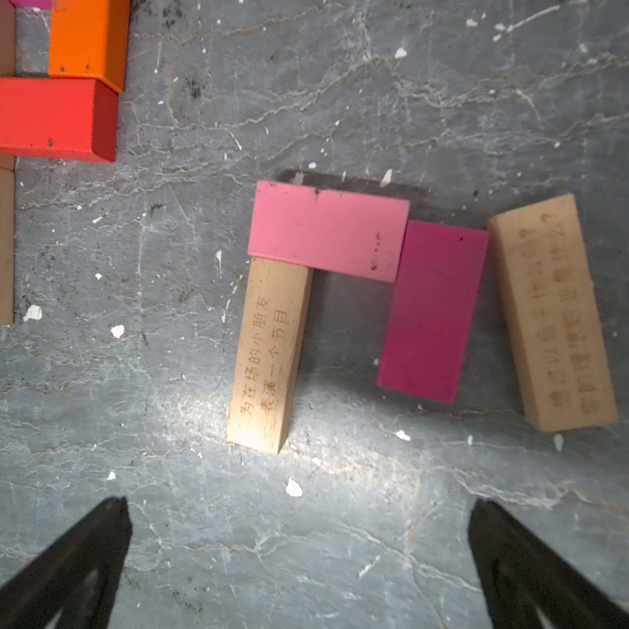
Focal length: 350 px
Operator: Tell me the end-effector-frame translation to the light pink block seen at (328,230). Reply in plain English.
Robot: Using the gripper's own axes, the move from the fingertips to the light pink block seen at (328,230) is 8 millimetres right, 54 millimetres up and 73 millimetres forward.
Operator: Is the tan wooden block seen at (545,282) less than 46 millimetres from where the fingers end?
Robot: Nope.
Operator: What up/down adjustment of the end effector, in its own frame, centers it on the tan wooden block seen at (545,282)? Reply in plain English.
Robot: In gripper coordinates, the vertical correction needed to align with the tan wooden block seen at (545,282) is 42 millimetres up.
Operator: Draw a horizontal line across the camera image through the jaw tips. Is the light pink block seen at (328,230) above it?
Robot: Yep.
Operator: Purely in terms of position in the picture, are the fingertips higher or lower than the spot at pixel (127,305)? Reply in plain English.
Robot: The fingertips are lower in the picture.
